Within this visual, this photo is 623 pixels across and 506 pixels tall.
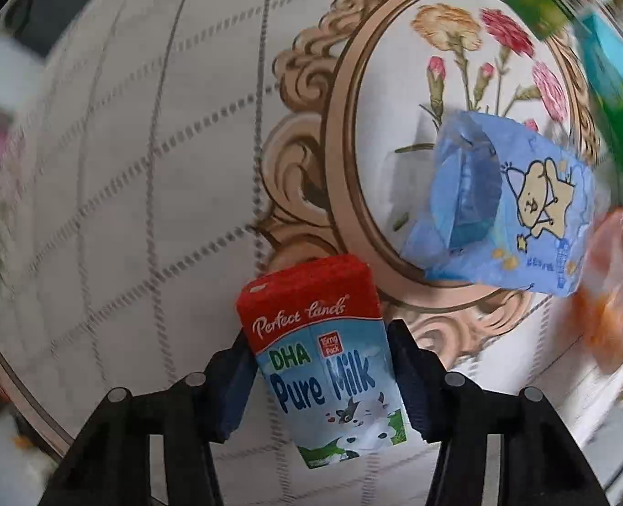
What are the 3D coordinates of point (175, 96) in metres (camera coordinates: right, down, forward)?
(-0.072, -0.081, 0.116)

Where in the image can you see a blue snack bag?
[504,206]

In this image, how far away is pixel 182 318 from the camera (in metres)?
0.130

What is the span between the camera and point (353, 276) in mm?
95

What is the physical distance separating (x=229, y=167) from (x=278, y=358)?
0.282 ft

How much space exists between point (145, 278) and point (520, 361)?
22.8cm

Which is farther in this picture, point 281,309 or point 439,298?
point 439,298

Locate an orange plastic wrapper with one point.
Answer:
[614,279]

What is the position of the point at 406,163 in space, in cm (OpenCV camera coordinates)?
(4.4, -4.2, 12.0)

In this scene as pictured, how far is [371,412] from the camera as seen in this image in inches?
3.88

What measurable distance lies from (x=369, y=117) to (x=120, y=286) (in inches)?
6.07

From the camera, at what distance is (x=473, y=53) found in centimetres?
10.9

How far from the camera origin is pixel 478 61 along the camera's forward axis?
0.359ft

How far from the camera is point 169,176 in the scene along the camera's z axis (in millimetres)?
122

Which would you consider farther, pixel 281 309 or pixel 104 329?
pixel 104 329

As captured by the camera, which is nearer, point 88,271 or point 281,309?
point 281,309

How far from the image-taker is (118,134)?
0.384ft

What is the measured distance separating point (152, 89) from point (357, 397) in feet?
0.592

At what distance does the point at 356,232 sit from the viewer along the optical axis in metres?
0.126
